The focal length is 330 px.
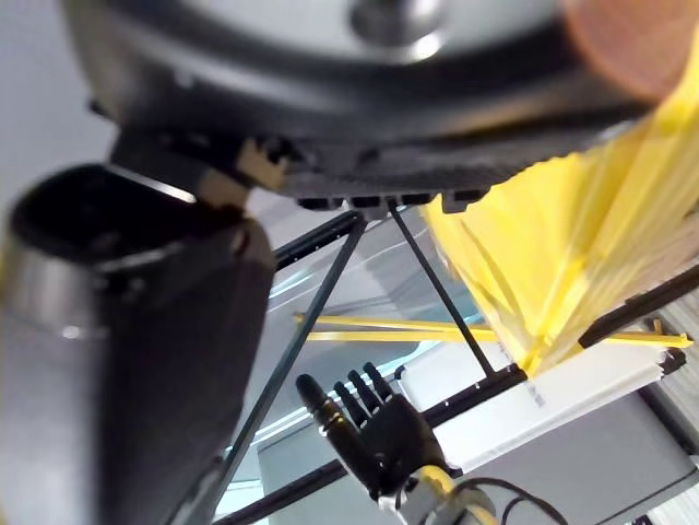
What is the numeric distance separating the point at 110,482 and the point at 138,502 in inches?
0.41

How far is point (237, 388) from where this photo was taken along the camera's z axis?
7.6 cm

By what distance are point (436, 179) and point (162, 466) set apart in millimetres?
76

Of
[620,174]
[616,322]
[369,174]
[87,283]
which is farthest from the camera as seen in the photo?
[616,322]

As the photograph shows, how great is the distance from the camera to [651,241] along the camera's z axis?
0.650ft

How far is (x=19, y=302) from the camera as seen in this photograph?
0.040 metres

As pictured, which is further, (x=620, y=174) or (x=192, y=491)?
(x=620, y=174)

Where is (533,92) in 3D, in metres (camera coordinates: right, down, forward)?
(0.025, -0.025, 0.048)

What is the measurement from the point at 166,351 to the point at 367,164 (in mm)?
46

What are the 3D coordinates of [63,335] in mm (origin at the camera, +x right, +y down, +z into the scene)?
(-37, 8, 42)

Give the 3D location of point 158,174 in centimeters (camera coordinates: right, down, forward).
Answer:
(-3.0, -1.4, 5.0)

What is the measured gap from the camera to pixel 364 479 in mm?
314

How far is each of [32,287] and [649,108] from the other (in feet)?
0.298

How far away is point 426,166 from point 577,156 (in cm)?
14.5

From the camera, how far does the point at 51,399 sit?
45 millimetres

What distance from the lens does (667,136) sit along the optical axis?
12.2 cm

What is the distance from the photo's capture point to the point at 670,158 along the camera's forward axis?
13.1 centimetres

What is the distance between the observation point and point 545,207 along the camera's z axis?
0.688 feet

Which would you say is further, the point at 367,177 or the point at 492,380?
the point at 492,380

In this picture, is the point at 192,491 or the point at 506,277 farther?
the point at 506,277

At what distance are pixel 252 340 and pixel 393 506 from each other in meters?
0.301

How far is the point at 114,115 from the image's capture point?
0.051 meters

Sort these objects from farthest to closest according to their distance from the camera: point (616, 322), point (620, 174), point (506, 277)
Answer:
point (616, 322) > point (506, 277) > point (620, 174)
